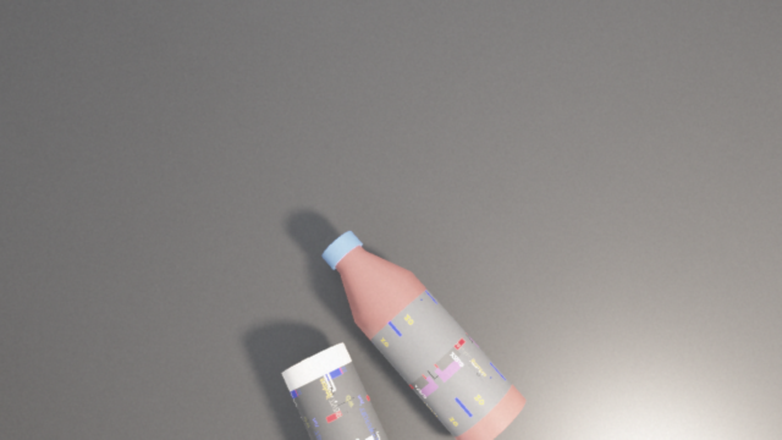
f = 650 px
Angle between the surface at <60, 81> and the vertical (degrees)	90°
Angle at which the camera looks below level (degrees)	79°
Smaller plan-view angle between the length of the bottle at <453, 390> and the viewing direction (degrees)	39°
